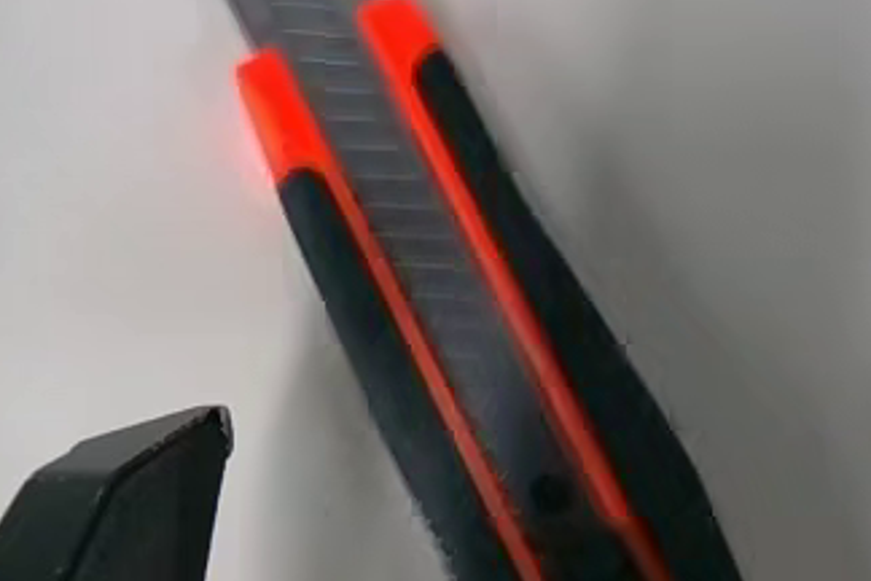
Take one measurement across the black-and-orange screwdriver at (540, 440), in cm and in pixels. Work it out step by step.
Physical size ≈ 3.1 cm
Endpoints: (412, 491), (650, 398)
Size in the image = √((650 - 412)² + (491 - 398)²) = 256 px
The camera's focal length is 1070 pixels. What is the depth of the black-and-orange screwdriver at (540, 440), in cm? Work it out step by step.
Depth = focal length · physical size / size in the image = 1070 · 3.1 / 256 = 13.0 cm
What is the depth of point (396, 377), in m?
0.13
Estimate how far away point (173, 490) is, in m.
0.09
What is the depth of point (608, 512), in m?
0.13
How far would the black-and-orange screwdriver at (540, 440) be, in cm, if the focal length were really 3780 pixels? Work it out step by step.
Depth = focal length · physical size / size in the image = 3780 · 3.1 / 256 = 45.8 cm
